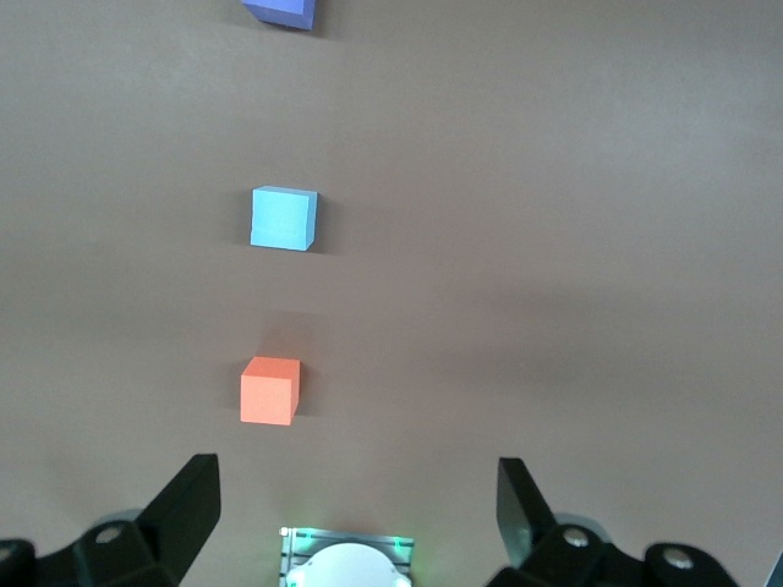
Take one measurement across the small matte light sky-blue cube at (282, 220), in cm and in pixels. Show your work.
Actual size ≈ 6.3 cm
Opposite edges: (280, 247), (286, 188)
Size in pixels = √((286 - 280)² + (247 - 188)²) = 59 px
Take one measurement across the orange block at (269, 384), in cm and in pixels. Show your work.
Actual size ≈ 8.2 cm
Opposite edges: (268, 424), (271, 358)
Size in pixels = √((271 - 268)² + (424 - 358)²) = 66 px
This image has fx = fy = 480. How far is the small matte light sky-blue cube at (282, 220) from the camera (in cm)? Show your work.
Depth = focal length · actual size / size in pixels = 480 · 6.3 / 59 = 51.3 cm
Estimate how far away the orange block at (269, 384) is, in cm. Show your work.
Depth = focal length · actual size / size in pixels = 480 · 8.2 / 66 = 59.6 cm
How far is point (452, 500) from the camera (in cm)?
69.1
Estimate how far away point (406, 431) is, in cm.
65.6
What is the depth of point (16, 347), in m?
0.606
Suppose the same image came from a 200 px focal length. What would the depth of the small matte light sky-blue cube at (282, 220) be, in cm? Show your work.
Depth = focal length · actual size / size in pixels = 200 · 6.3 / 59 = 21.4 cm
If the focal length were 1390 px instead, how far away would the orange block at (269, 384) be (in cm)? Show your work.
Depth = focal length · actual size / size in pixels = 1390 · 8.2 / 66 = 172.7 cm
